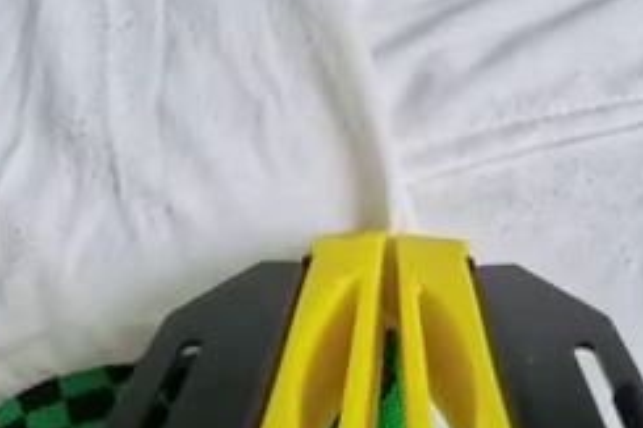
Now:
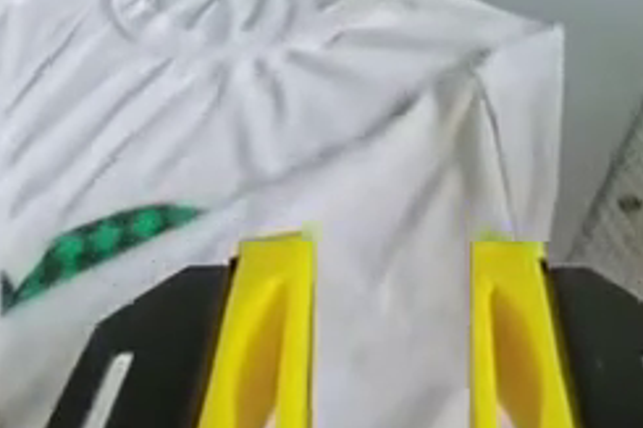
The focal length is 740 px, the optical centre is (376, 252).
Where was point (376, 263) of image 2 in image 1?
out of view
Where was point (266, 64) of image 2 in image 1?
out of view
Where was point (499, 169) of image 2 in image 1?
out of view
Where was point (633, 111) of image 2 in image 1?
out of view
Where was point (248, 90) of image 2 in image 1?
out of view
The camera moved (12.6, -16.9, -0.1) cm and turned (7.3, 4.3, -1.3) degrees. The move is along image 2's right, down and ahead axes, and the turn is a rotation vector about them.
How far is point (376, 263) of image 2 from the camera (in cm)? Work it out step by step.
Same point in image 1: out of view, so can't triangulate
Depth ≈ 32.6 cm
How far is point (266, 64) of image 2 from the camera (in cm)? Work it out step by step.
Same point in image 1: out of view, so can't triangulate
Depth ≈ 42.6 cm
